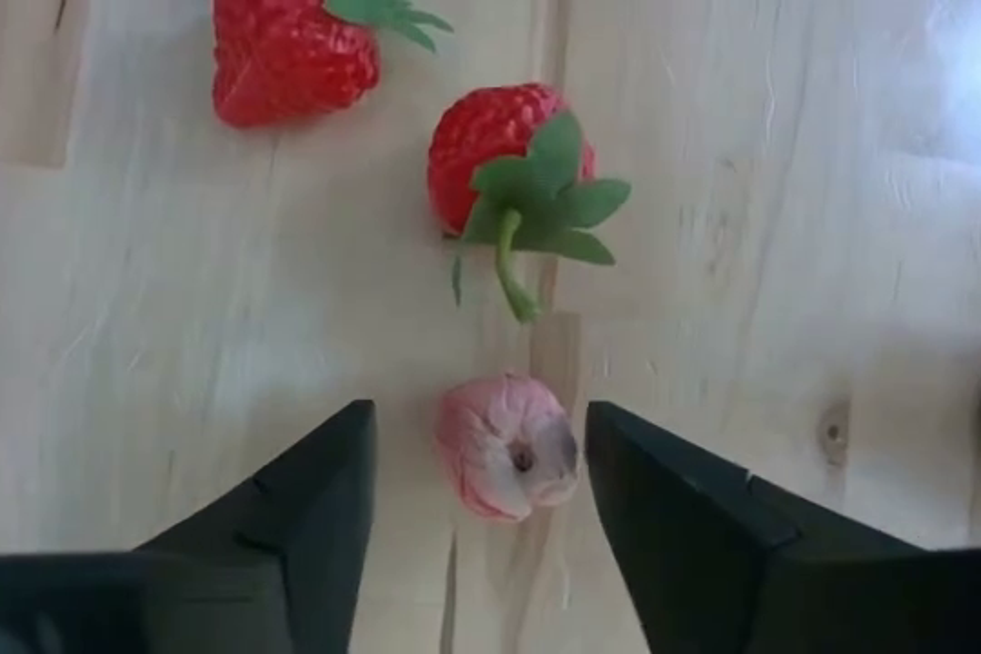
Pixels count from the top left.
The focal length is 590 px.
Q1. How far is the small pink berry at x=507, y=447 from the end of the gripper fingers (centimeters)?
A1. Something like 0.8 cm.

